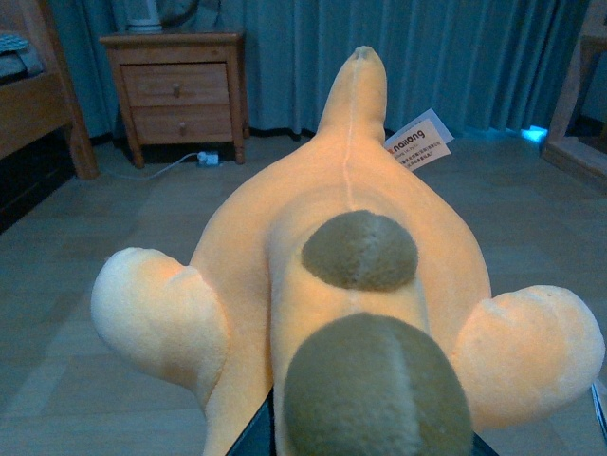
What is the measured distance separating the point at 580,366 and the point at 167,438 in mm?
658

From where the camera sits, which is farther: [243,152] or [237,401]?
[243,152]

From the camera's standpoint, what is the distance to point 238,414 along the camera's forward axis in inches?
4.37

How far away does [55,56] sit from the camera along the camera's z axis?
1284 millimetres

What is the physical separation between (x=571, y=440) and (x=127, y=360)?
74.4 cm

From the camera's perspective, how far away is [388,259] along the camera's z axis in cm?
6.8

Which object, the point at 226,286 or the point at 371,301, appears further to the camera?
the point at 226,286

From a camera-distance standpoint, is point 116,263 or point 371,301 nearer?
point 371,301

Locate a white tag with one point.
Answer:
(417, 144)

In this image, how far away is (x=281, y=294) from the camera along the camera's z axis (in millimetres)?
76

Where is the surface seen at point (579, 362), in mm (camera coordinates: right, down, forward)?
(82, 39, 112)

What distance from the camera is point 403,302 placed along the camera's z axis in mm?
70

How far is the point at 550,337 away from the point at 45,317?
0.990 metres

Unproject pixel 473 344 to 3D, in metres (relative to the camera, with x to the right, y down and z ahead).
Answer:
(0.052, 0.035, 0.116)

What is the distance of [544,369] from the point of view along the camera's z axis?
0.111 metres

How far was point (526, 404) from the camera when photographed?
4.35 inches

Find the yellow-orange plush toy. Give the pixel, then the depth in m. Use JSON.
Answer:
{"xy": [346, 275], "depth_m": 0.068}

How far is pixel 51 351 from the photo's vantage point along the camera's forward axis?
76.3 centimetres

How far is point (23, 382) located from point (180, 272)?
2.611ft
